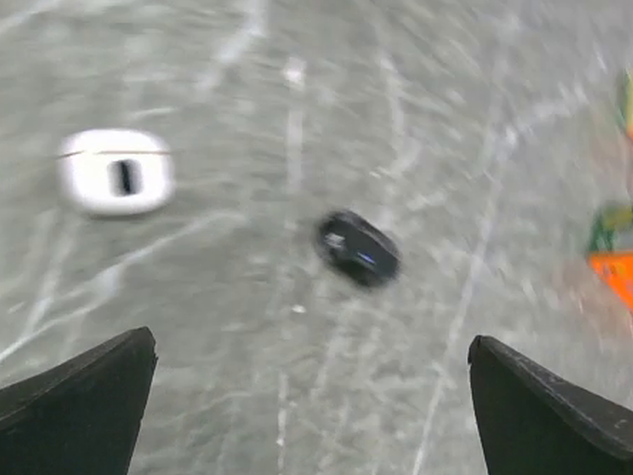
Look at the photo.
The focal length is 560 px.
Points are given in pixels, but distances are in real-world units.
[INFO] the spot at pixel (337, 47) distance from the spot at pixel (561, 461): 37.7 cm.
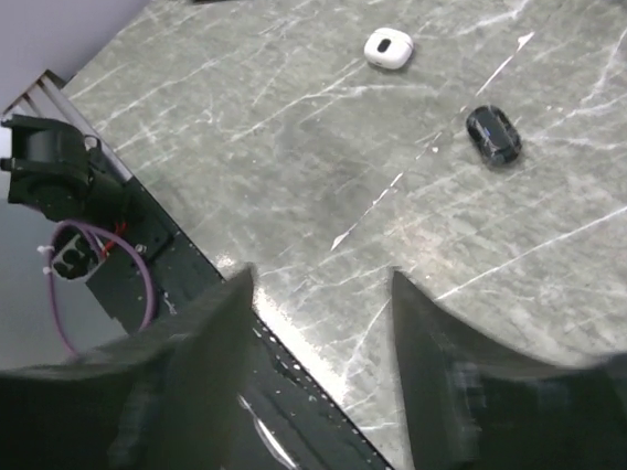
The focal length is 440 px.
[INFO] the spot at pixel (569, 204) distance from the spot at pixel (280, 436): 34.7 cm.
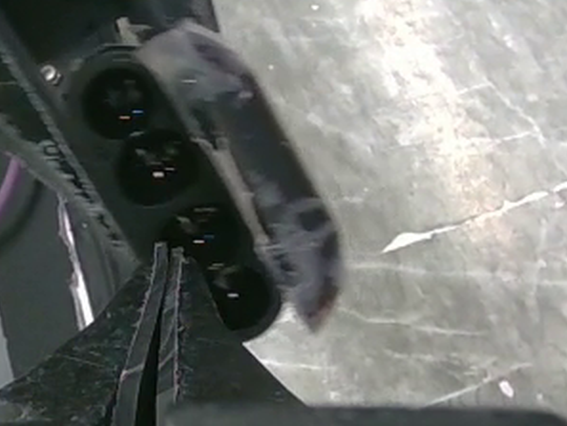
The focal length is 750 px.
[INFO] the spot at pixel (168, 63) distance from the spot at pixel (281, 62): 32.2 cm.
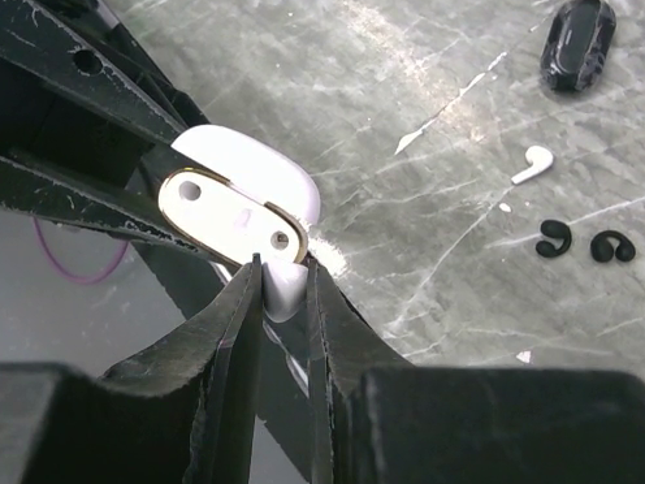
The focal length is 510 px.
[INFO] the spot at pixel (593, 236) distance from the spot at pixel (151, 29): 40.7 cm.
